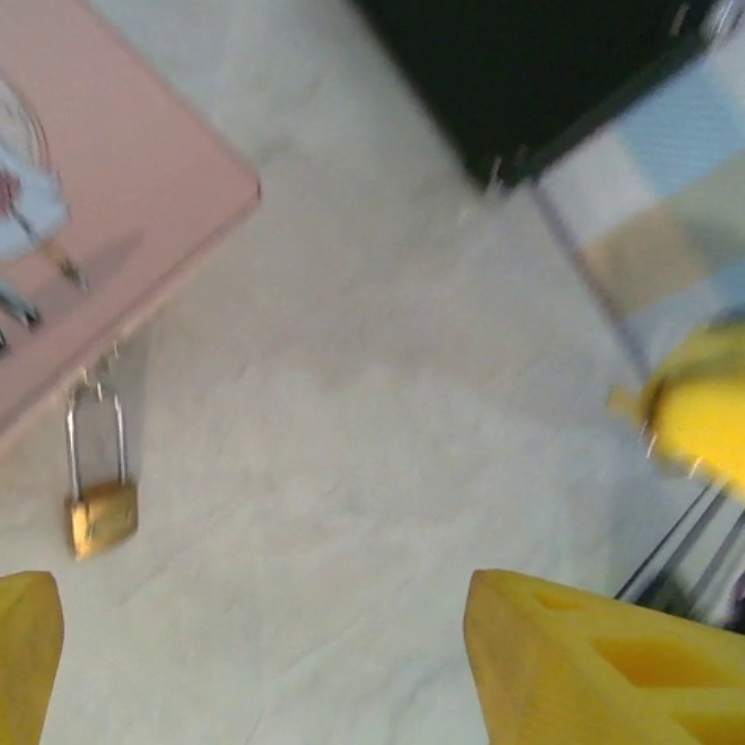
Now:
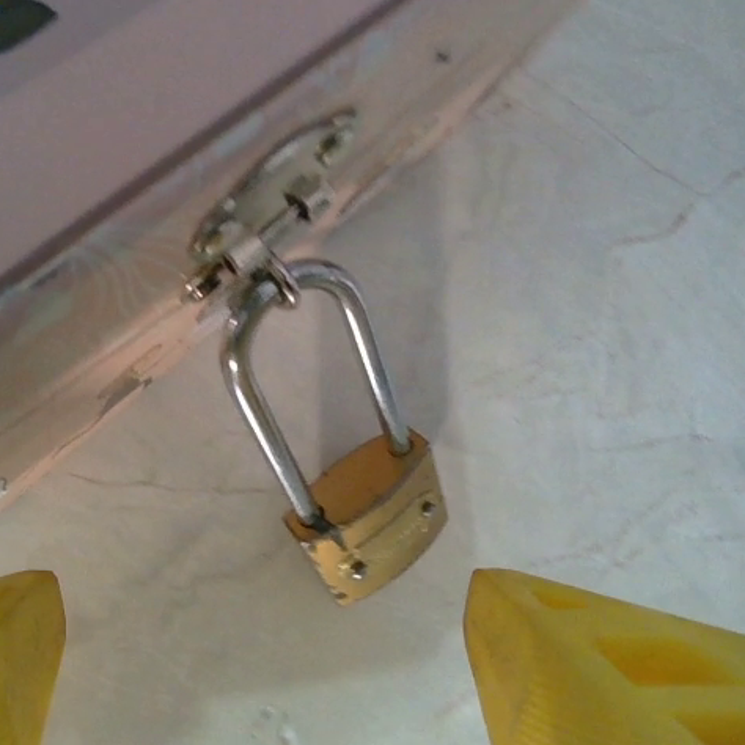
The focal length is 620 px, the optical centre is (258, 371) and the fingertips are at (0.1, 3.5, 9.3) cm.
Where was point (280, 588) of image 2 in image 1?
[37, 541]
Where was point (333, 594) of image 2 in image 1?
[73, 550]
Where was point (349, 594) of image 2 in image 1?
[81, 552]
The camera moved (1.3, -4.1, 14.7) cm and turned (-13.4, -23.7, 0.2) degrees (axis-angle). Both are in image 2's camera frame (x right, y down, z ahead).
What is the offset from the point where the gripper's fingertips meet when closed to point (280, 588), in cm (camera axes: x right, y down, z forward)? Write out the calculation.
In image 1: (37, 541)
Lens distortion: small
Corrected for the turn = (37, 541) rotated by (13.4, 23.7, -0.2) degrees = (306, 385)
Parallax in y = 385 - 588 = -203 px
Pixels from centre = 385 - 371 = 14 px
Depth = (focal length * move down - pixels from centre * move ahead) / parallax = (620 * (-4.1) - 14 * 14.7) / (-203) = (-2542 - 205.8) / (-203) = -2747.8 / (-203) = 13.5 cm
Right of the camera = (x - centre x) * depth / focal length = (280 - 258) * 13.5 / 620 = 0.5 cm
Down from the camera = (y - centre y) * depth / focal length = (588 - 371) * 13.5 / 620 = 4.7 cm
Offset = (right, down, depth) - fingertips = (0.5, 4.7, 13.5) - (0.1, 3.5, 9.3) = (0.4, 1.2, 4.2) cm
Would closing now pinch that exact spot? no
